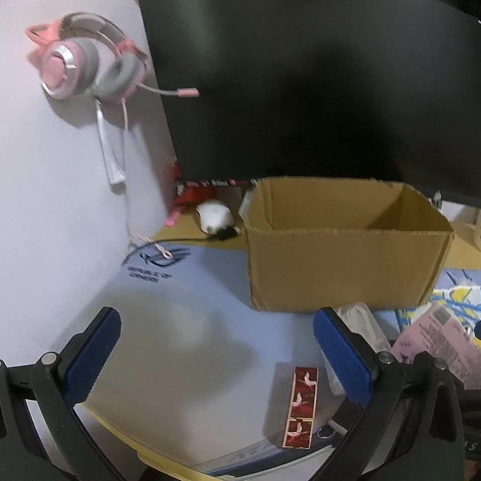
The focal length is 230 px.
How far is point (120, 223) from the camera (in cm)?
40.2
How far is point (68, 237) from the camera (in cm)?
30.2
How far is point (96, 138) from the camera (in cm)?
32.7
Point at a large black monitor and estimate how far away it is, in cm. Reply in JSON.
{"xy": [379, 89], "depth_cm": 18.6}
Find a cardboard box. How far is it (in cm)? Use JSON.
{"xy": [334, 242], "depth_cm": 17.1}
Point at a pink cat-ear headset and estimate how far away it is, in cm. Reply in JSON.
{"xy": [116, 82], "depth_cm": 26.5}
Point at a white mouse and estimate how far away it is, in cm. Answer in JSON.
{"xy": [215, 216], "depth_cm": 41.4}
